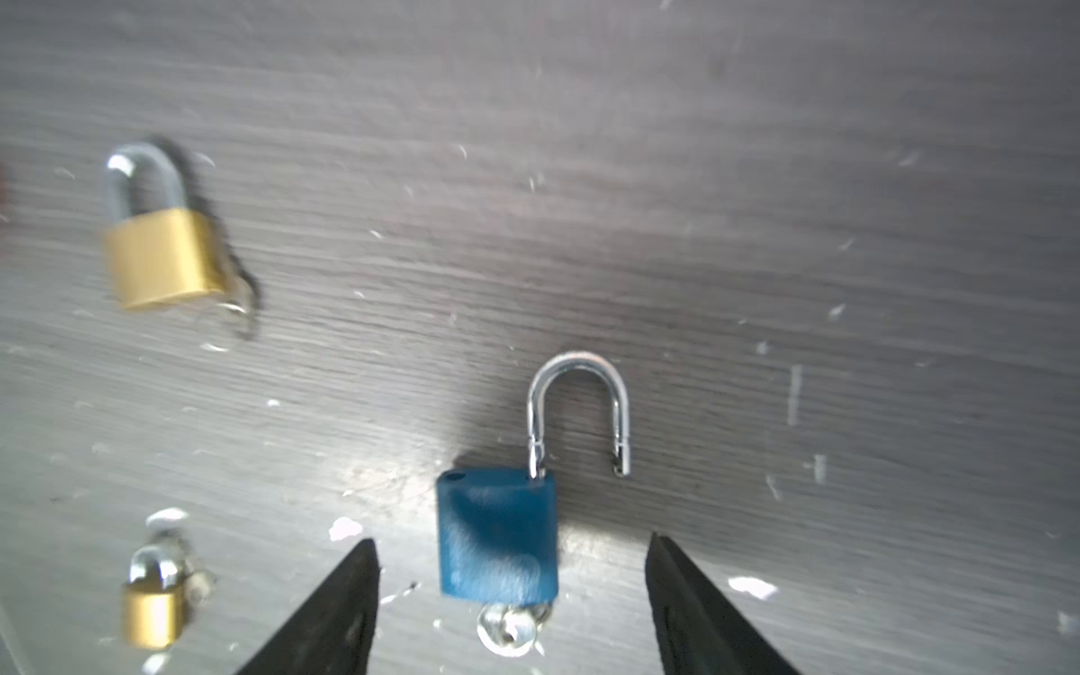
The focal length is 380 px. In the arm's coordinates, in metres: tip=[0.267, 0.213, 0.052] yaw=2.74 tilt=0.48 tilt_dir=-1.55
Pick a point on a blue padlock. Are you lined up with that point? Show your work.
Blue padlock: pixel (496, 538)
Where the gripper would land: (525, 518)
Offset right in the image ≈ -0.009 m
Offset up in the image ≈ -0.006 m
Image right, in the arm's axes = (cos(yaw), sin(yaw)) = (cos(2.74), sin(2.74)) = (-0.920, 0.391)
Image up, in the arm's axes = (-sin(yaw), cos(yaw)) = (-0.391, -0.920)
Move = offset right * image right + offset up * image up = -0.009 * (-0.920, 0.391) + (-0.006) * (-0.391, -0.920) = (0.011, 0.002) m
Target = tip + move = (0.267, 0.213) + (0.011, 0.002) = (0.278, 0.215) m
Distance to move = sqrt(0.011^2 + 0.002^2) = 0.011 m
Lined up (within 0.02 m)? 0.011 < 0.02, so yes
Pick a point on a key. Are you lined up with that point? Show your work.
Key: pixel (510, 628)
Where the gripper would land: (525, 518)
Offset right in the image ≈ -0.009 m
Offset up in the image ≈ -0.044 m
Image right, in the arm's axes = (cos(yaw), sin(yaw)) = (cos(2.74), sin(2.74)) = (-0.920, 0.391)
Image up, in the arm's axes = (-sin(yaw), cos(yaw)) = (-0.391, -0.920)
Move = offset right * image right + offset up * image up = -0.009 * (-0.920, 0.391) + (-0.044) * (-0.391, -0.920) = (0.025, 0.037) m
Target = tip + move = (0.267, 0.213) + (0.025, 0.037) = (0.292, 0.250) m
Distance to move = sqrt(0.025^2 + 0.037^2) = 0.045 m
Lined up (within 0.02 m)? 0.045 >= 0.02, so no
